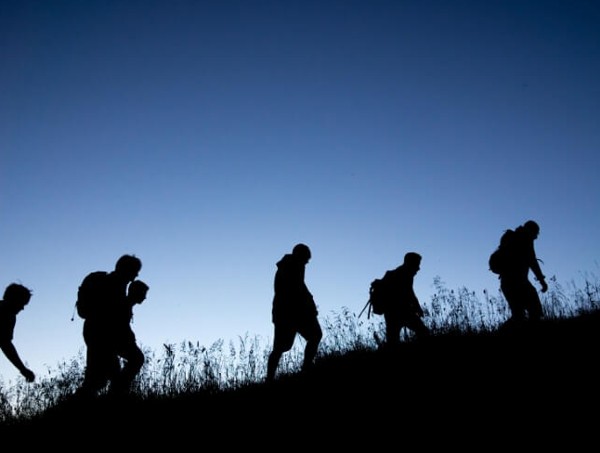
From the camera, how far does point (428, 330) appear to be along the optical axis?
6.89 m

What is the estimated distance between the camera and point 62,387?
571 centimetres

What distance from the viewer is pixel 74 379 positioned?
590 cm

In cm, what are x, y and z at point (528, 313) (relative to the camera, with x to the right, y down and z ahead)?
(303, 120, 604)

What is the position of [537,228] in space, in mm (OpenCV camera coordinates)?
(3315, 69, 6435)

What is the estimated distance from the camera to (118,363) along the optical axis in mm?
4190

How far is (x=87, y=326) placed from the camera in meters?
4.06

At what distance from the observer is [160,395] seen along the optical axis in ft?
16.6

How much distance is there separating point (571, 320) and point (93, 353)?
7.26 meters

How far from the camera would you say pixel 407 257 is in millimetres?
6566

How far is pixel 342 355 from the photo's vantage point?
6.68 meters

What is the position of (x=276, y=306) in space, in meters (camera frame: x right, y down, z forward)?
(-0.33, 1.05, 5.36)

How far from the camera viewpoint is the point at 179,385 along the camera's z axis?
17.7 feet
